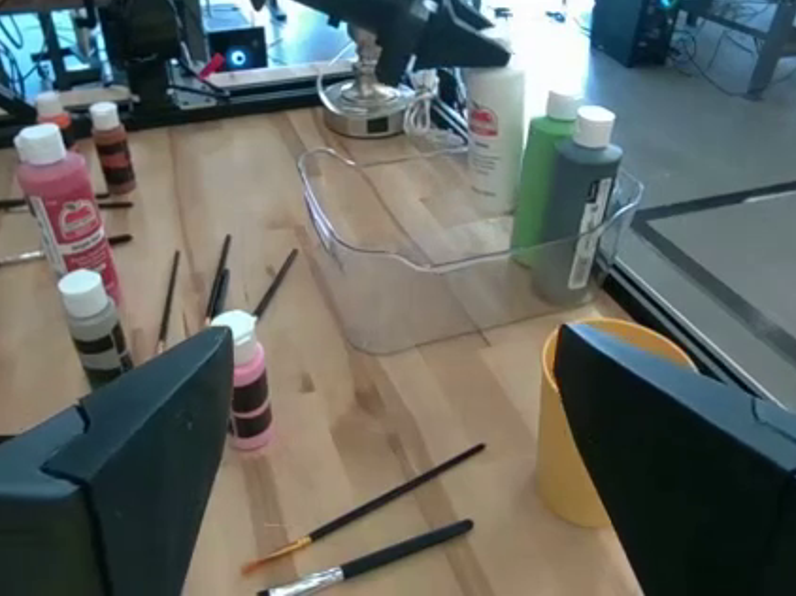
> If the image were rotated by four quarter turns, would the green paint bottle located at 549,132 sit on the right or left?
Options: right | left
right
> With x growing to the right, is centre_x minus the green paint bottle located at 549,132's x greater than zero?
Options: yes | no
no
> Which way, left or right, should you tell someone standing in front of the camera and facing it to turn so the grey bottle located at 587,161 is straight ahead?
Options: left | right
left
